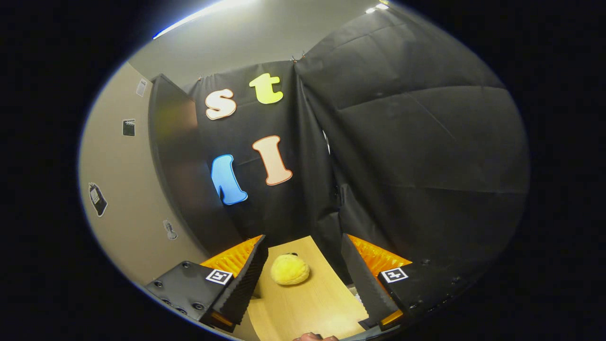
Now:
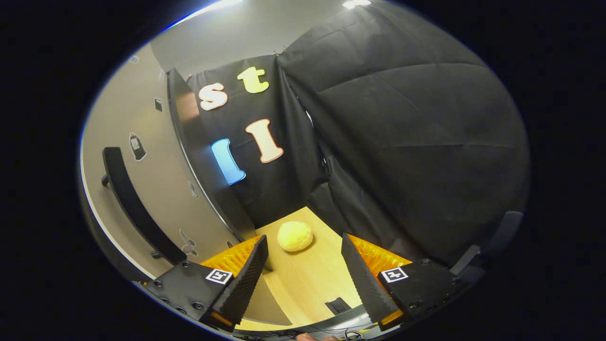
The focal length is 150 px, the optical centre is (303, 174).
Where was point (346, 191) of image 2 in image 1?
[356, 225]
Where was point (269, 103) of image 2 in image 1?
[282, 118]
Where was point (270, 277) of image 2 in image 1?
[256, 305]
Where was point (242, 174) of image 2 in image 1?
[244, 195]
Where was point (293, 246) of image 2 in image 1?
[285, 281]
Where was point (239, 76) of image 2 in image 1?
[251, 83]
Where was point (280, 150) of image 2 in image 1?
[289, 173]
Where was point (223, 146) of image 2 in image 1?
[224, 163]
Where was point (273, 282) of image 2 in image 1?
[259, 311]
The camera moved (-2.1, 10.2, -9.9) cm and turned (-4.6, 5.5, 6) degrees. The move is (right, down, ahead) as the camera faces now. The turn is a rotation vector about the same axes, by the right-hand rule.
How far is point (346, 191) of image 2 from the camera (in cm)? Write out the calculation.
Match in image 1: (356, 225)
Lens distortion: too large to triangulate
Depth by eye: about 87.3 cm
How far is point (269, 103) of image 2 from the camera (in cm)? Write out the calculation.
Match in image 1: (282, 118)
Lens distortion: too large to triangulate
Depth by eye: about 87.1 cm
